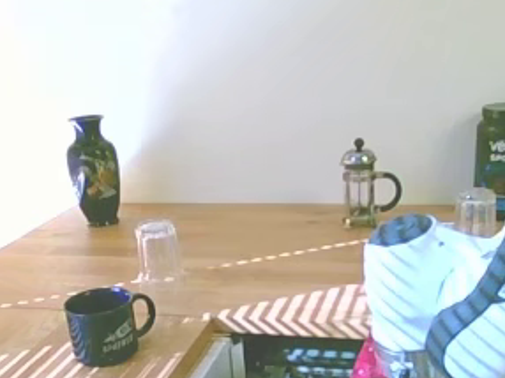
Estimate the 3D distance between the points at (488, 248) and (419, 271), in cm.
7.5
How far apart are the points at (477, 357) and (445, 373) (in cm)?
3.9
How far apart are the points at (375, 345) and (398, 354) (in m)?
0.03
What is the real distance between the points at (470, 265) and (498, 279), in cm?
10.0
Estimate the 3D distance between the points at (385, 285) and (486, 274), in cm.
13.3
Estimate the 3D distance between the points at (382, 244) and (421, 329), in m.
0.11
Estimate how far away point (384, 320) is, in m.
0.76
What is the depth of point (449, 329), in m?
0.64
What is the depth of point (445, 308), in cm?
66.5
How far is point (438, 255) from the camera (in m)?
0.72
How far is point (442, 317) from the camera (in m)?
0.65
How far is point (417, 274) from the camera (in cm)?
71.8
